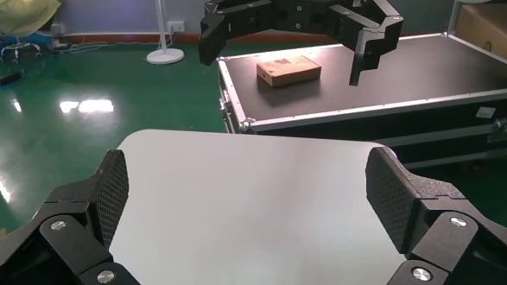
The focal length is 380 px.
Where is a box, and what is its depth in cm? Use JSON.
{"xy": [288, 71], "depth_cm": 159.6}
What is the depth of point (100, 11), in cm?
384.9
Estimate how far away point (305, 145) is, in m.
0.80
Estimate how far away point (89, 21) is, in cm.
390.7
